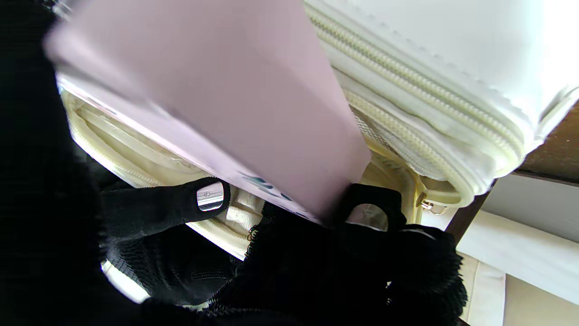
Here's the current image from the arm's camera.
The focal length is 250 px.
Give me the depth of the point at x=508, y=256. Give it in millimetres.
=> around 327 mm
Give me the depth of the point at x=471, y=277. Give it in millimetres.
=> around 336 mm
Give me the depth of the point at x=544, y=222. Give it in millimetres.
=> around 312 mm
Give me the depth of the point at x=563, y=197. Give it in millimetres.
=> around 247 mm
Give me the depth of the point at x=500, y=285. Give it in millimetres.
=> around 314 mm
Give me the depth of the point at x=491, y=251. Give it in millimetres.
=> around 340 mm
